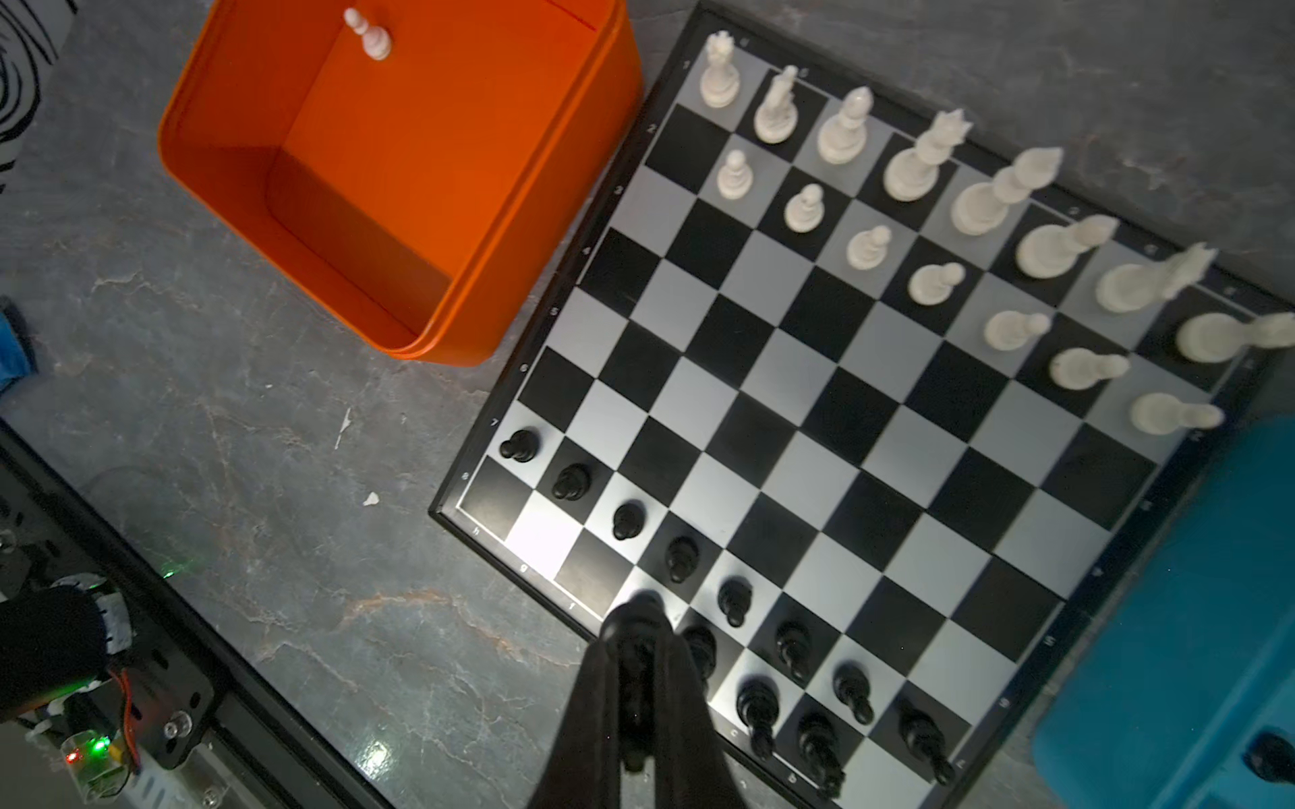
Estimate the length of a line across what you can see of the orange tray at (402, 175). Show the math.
Actual size ≈ 21.0 cm
Edge pixels: (179, 182), (593, 182)
Apparent size = 593 − 179 = 414 px
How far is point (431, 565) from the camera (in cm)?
26.4
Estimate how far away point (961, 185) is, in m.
0.196
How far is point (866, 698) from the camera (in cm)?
19.1
